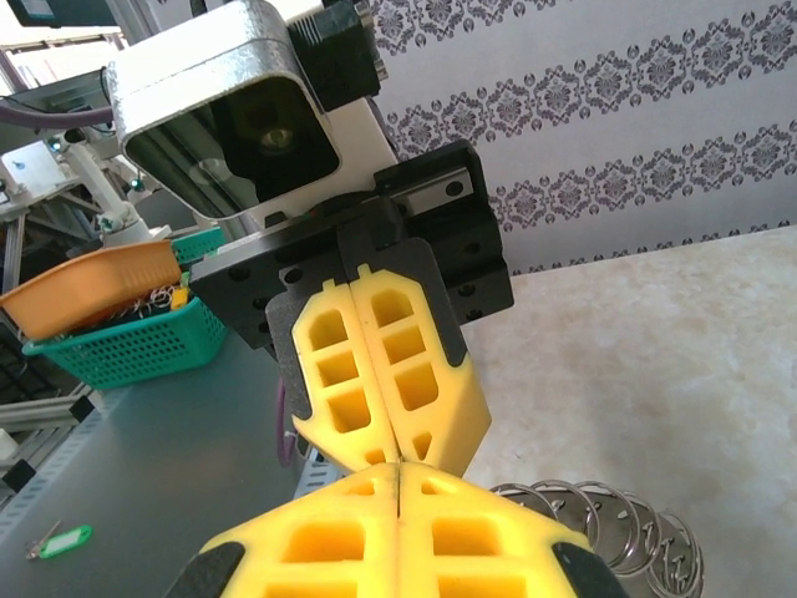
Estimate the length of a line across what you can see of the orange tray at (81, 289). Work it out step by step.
Actual size ≈ 22.7 cm
Edge pixels: (15, 321), (171, 248)
Apparent size = √((171 − 15)² + (321 − 248)²) = 172 px
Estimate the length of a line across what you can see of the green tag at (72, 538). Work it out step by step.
Actual size ≈ 5.2 cm
Edge pixels: (40, 551), (91, 531)
Apparent size = √((91 − 40)² + (551 − 531)²) = 55 px
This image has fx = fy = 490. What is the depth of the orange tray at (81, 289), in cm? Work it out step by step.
Distance = focal length × actual size / apparent size = 490 × 22.7 / 172 = 64.7 cm
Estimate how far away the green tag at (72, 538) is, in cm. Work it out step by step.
Distance = focal length × actual size / apparent size = 490 × 5.2 / 55 = 46.3 cm
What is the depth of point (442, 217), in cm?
17.3
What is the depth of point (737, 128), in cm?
60.1
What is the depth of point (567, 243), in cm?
70.8
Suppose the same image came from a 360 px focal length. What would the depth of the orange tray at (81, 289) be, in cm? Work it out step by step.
Distance = focal length × actual size / apparent size = 360 × 22.7 / 172 = 47.5 cm
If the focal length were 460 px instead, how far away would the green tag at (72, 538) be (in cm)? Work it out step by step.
Distance = focal length × actual size / apparent size = 460 × 5.2 / 55 = 43.5 cm
